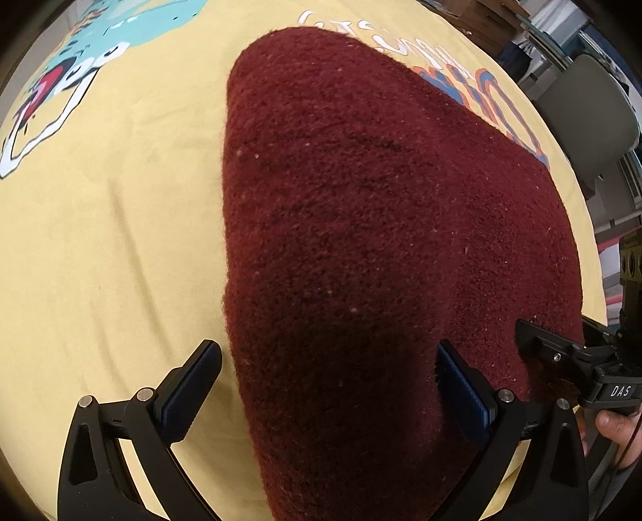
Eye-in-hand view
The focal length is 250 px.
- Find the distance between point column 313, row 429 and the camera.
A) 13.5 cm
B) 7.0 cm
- B) 7.0 cm
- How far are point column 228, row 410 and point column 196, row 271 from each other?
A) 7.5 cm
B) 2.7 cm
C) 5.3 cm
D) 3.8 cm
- A) 7.5 cm
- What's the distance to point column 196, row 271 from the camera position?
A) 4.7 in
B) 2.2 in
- A) 4.7 in
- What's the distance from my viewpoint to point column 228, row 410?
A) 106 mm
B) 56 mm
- A) 106 mm
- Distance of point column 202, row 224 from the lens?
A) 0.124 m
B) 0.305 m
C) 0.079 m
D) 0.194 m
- A) 0.124 m
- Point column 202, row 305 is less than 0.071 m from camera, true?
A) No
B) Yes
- A) No
